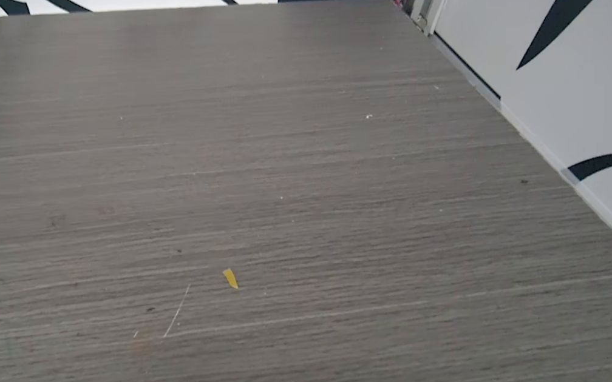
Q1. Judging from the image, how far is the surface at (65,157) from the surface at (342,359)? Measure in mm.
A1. 197

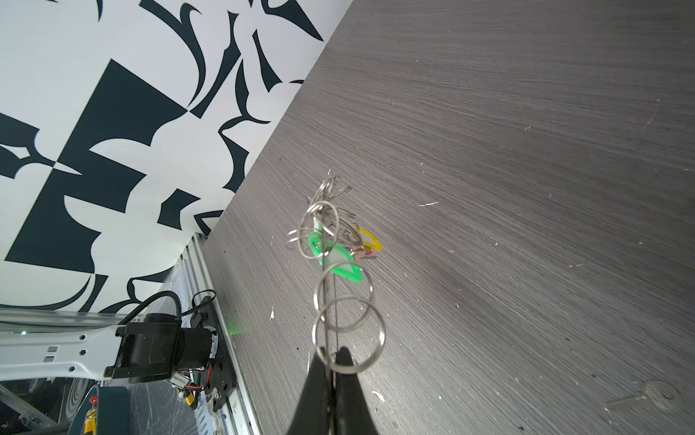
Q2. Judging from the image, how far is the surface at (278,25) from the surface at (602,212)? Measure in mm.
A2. 639

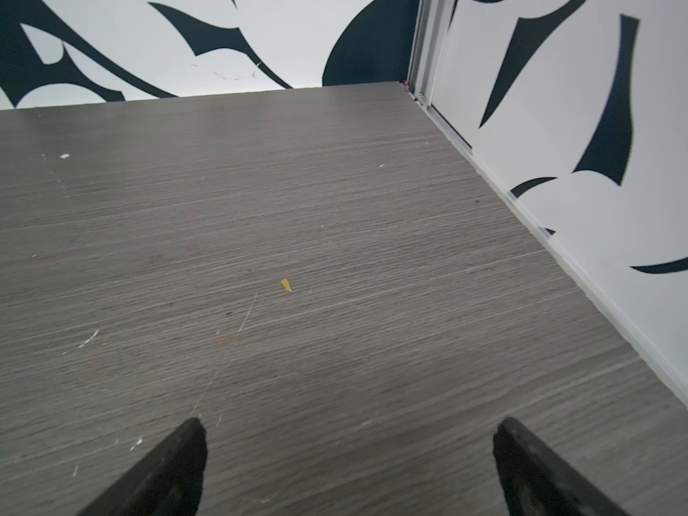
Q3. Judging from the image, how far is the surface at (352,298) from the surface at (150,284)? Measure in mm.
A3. 141

